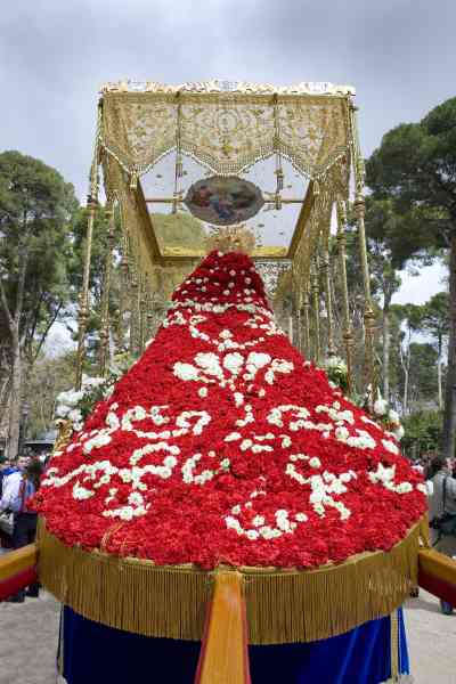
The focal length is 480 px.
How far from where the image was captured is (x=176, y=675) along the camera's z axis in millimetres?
2094

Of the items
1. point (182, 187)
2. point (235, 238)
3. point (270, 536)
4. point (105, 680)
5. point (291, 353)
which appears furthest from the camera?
point (182, 187)

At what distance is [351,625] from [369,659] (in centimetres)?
78

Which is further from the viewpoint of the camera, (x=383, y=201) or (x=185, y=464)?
(x=383, y=201)

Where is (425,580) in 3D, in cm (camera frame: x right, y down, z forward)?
(91, 110, 220)

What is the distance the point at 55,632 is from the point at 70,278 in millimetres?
19595

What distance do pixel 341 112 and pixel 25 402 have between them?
71.4ft

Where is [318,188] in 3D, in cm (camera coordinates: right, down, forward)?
(134, -227, 708)

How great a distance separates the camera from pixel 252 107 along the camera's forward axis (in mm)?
6145

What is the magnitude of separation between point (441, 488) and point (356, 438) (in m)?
4.11

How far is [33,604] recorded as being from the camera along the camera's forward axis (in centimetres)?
557

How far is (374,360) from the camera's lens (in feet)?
17.0

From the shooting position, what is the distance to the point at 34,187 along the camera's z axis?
60.3 ft

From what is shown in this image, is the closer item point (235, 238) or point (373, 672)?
point (373, 672)

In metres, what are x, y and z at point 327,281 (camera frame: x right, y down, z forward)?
(1.63, -1.00, 7.83)

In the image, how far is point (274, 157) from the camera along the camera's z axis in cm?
681

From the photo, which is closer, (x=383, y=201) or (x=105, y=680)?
(x=105, y=680)

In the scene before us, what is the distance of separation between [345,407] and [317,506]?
995 mm

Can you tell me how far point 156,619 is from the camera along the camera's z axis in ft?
5.90

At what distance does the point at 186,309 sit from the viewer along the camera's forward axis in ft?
11.9

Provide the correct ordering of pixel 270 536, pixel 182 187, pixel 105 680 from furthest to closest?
1. pixel 182 187
2. pixel 105 680
3. pixel 270 536

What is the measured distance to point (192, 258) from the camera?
34.3 ft

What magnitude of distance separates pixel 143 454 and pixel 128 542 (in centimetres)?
57
